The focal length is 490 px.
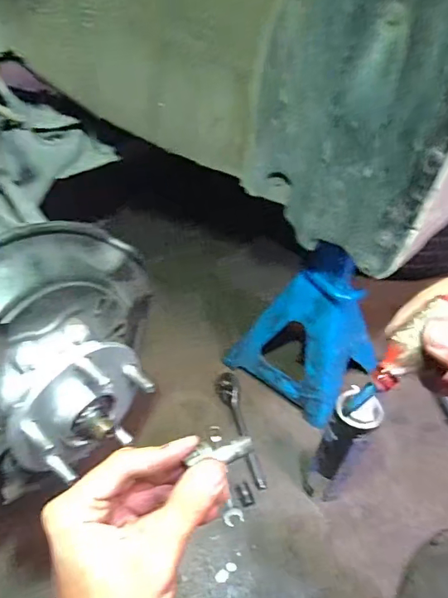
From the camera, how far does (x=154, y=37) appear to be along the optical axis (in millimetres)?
660

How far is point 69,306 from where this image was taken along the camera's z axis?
1.350ft

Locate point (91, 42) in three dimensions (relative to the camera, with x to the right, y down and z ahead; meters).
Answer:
(-0.172, -0.315, 0.667)

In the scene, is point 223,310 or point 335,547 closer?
point 335,547

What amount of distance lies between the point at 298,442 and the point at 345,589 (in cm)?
25.6

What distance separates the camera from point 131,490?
281mm

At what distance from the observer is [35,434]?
363 millimetres

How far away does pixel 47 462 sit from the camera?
0.410m

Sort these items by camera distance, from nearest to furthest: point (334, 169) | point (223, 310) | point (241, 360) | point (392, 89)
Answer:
point (392, 89) < point (334, 169) < point (241, 360) < point (223, 310)

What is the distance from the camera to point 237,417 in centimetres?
89.1

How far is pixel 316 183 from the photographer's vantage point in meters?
0.652

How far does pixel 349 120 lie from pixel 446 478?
25.13 inches

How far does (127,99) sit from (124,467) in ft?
1.924

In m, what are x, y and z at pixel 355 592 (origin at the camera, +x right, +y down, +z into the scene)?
(0.198, 0.448, 0.688)

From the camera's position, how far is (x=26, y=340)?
38.1 centimetres

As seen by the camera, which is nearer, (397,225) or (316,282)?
(397,225)

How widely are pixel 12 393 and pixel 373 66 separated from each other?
0.491m

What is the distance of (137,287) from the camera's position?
1.618ft

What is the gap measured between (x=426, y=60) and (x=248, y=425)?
0.603 meters

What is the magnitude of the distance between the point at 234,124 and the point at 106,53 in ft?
0.612

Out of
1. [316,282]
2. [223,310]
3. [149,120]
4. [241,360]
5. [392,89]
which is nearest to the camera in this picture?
[392,89]

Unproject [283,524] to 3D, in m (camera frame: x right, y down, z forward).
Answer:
(0.097, 0.376, 0.760)
